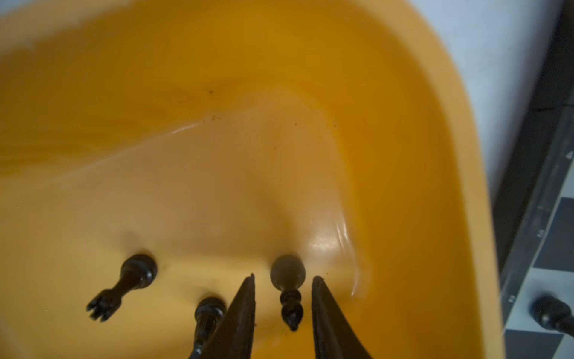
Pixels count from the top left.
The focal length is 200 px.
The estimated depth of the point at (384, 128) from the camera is 6 cm.
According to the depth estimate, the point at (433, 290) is 7 cm from the camera.
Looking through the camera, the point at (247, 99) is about 10 cm away.
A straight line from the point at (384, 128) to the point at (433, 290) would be 5 cm long.
